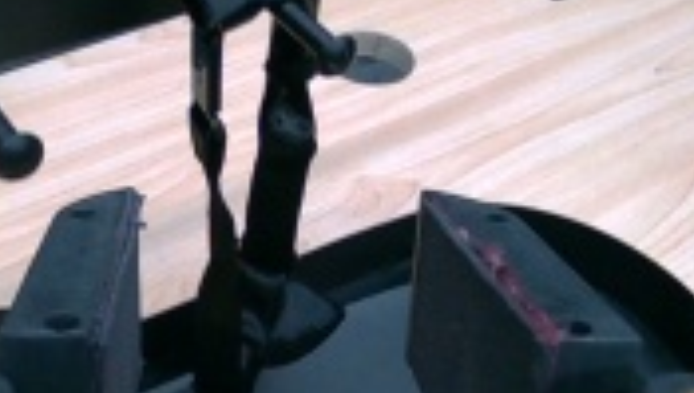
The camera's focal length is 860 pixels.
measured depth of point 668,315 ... 14 in
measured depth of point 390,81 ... 18 in
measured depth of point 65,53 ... 18 in
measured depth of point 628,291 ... 15 in
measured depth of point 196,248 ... 15 in
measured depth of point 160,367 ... 12 in
